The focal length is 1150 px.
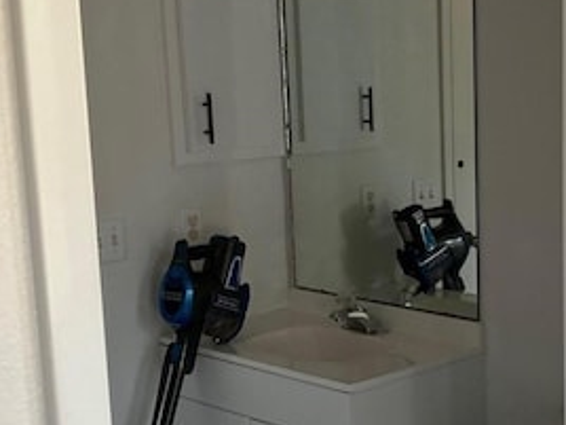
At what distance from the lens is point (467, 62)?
284 centimetres

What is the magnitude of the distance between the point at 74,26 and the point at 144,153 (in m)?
2.05

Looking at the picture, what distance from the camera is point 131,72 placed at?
3.06 metres

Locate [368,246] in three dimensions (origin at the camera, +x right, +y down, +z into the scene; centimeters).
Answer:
(23, 9, 317)

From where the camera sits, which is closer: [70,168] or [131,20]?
[70,168]

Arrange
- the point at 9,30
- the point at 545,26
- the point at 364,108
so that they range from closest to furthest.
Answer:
the point at 9,30 < the point at 545,26 < the point at 364,108

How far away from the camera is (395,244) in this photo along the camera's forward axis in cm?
310

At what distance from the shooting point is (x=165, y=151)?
123 inches

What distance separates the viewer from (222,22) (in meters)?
3.20

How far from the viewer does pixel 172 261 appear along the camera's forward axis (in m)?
3.10

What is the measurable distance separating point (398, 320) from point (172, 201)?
0.68 m

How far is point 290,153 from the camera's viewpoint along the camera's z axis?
11.0 feet

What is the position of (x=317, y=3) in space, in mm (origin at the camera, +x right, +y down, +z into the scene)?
(99, -573, 3219)

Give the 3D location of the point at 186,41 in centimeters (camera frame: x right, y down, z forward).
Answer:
(-25, -45, 313)

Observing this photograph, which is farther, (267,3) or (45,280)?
(267,3)

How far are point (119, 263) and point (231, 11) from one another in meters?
0.75

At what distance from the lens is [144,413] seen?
3.14 m

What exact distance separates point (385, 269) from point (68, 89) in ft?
7.06

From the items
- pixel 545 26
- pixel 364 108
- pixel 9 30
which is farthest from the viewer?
pixel 364 108

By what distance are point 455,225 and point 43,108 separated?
2.00m

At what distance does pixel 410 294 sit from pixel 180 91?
0.81 metres

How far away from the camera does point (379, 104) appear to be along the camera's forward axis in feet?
10.2

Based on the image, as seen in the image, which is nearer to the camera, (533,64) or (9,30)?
(9,30)
